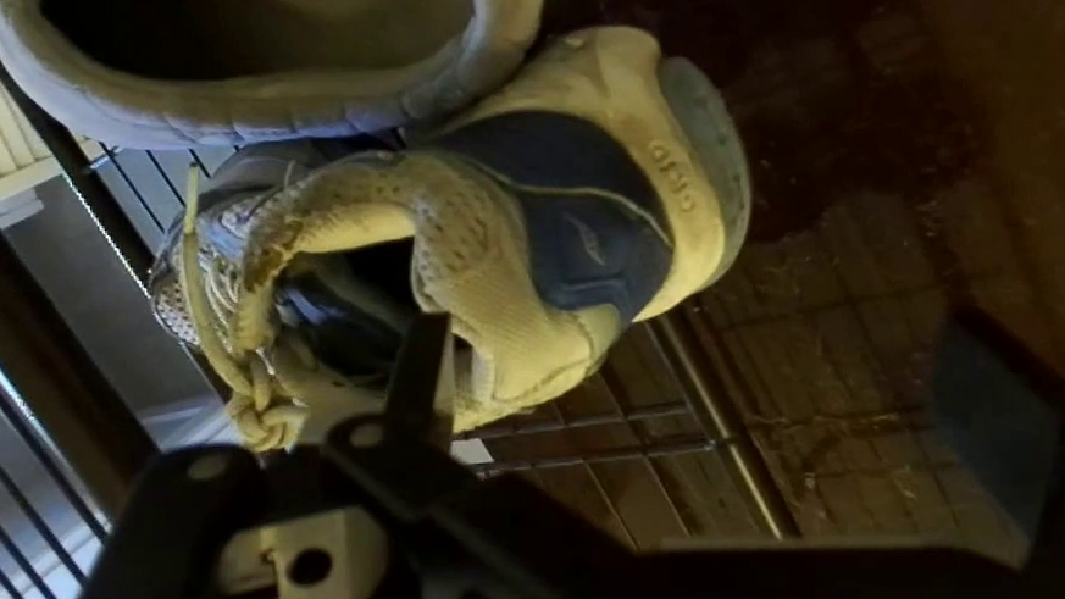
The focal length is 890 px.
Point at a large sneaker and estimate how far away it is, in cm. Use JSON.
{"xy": [558, 215], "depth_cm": 20.3}
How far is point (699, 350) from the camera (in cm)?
31.1
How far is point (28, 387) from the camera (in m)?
0.158
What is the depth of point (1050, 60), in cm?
33.5
